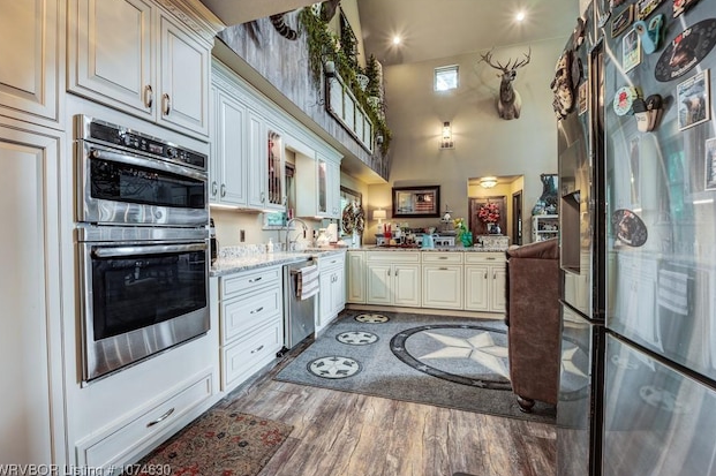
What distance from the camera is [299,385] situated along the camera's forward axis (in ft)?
7.29

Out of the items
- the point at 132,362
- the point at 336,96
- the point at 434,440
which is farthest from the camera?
the point at 336,96

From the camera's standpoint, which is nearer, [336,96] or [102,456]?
[102,456]

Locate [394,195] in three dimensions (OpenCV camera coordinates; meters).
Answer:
(0.82, -0.94, 6.67)

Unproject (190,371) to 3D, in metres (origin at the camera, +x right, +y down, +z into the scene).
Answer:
(-0.95, 0.76, 1.72)

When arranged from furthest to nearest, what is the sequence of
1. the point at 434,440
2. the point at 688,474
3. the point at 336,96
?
the point at 336,96, the point at 434,440, the point at 688,474

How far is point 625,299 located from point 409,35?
22.9 ft

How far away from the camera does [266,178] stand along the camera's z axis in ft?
9.30

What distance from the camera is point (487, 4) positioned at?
5.72 metres

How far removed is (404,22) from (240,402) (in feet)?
23.1

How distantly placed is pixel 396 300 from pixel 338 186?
191cm

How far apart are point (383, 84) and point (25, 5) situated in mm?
6378

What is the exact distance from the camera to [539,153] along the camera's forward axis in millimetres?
5854

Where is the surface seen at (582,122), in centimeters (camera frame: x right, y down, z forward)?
(79, -41, 106)

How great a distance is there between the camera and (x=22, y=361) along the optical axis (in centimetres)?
106

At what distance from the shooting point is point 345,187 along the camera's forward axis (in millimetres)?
5485

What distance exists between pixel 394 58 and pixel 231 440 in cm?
722

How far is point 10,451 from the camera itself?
40.6 inches

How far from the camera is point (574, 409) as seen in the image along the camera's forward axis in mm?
1091

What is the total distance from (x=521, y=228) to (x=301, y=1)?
576 centimetres

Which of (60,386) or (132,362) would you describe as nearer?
(60,386)

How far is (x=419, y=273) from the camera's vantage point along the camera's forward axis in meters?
4.15

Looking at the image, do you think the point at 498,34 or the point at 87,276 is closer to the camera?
the point at 87,276
